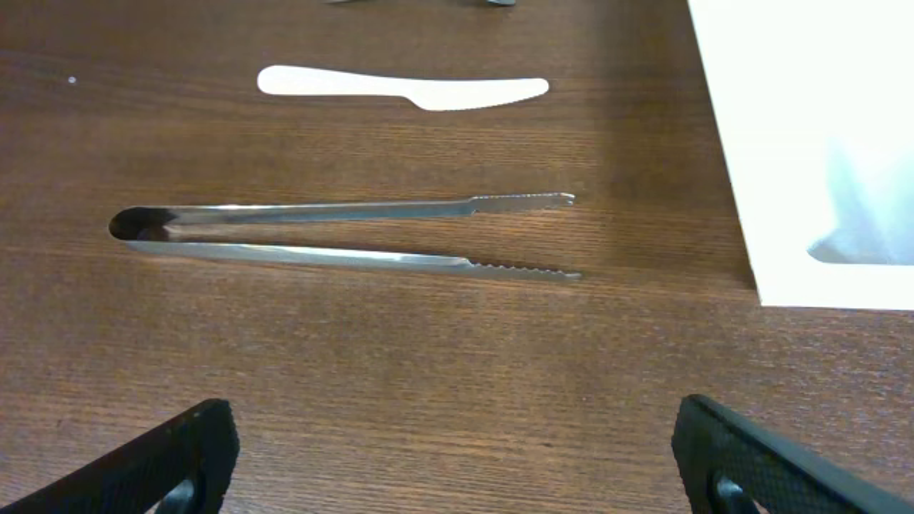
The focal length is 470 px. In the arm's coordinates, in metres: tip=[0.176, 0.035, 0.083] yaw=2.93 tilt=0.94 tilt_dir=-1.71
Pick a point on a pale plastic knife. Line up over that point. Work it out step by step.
Pale plastic knife: pixel (439, 94)
Going straight down, the gripper lands at: (479, 457)
Gap right in the image ~ -0.020 m
Gap up in the image ~ 0.192 m
Image right, in the arm's axes = (cos(yaw), sin(yaw)) = (cos(2.93), sin(2.93)) = (-0.978, 0.210)
Image up, in the arm's axes = (-sin(yaw), cos(yaw)) = (-0.210, -0.978)
Move = gap right * image right + gap up * image up = -0.020 * (-0.978, 0.210) + 0.192 * (-0.210, -0.978) = (-0.021, -0.192) m
Target = tip + move = (0.176, 0.035) + (-0.021, -0.192) = (0.155, -0.157) m
Distance to move = sqrt((-0.021)**2 + (-0.192)**2) = 0.193 m
Lined up before the move (within 0.02 m)? 0.193 >= 0.02, so no
